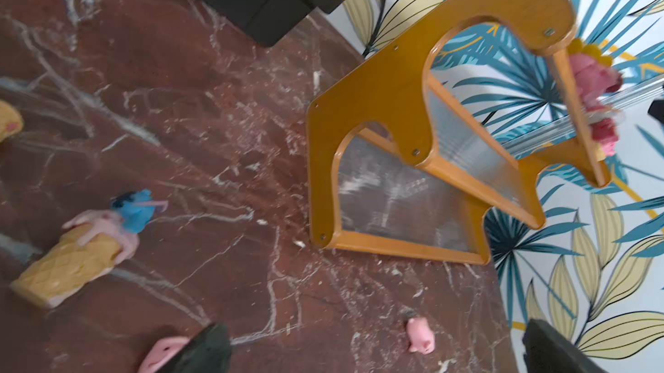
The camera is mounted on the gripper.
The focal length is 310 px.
The range from the camera to the pink toy at pixel x=420, y=335 is 41.9 cm.
With respect to the gripper tips, the lateral displacement of the pink toy at pixel x=420, y=335 is 6.1 cm to the right.
To point straight at the pink toy at pixel x=420, y=335, the robot's hand shifts in its camera picture down.
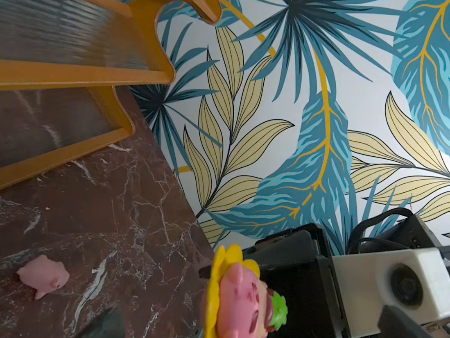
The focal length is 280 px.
The range from the camera to the pink toy at pixel x=44, y=275 is 30.3 cm.
With respect to the gripper tips, the lateral displacement of the pink toy at pixel x=44, y=275 is 22.7 cm to the left.
